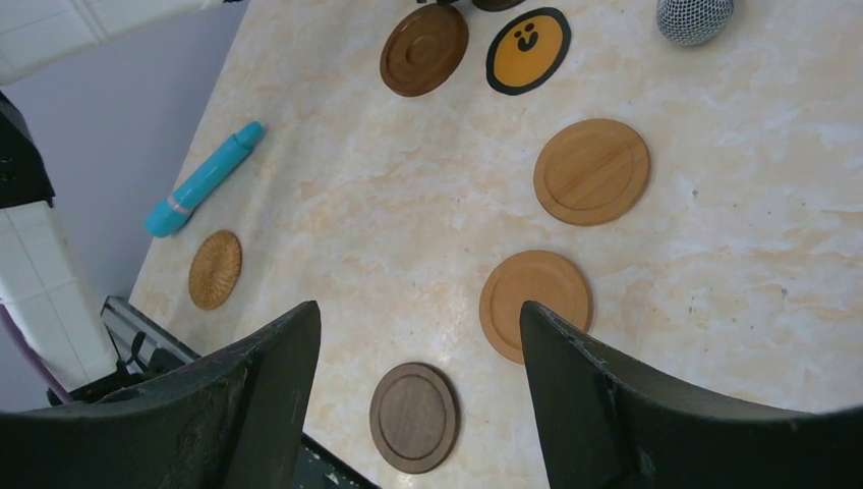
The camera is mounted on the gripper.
What is the depth value of the black-and-orange coaster seen at (528,48)?
A) 67.0 centimeters
B) 41.7 centimeters
B
Could you tell me how far apart the tan disc seen at (591,173) and the black-and-orange coaster seen at (528,48) really are?
A) 33.3 centimeters
B) 15.2 centimeters
B
Determine whether the tan disc seen at (591,173) is narrower than 20 centimeters.
A) Yes
B) No
A
Find the distance between the tan coaster seen at (217,264) and the camera.
A) 30.6 centimeters
B) 58.4 centimeters
C) 16.1 centimeters
D) 8.4 centimeters
B
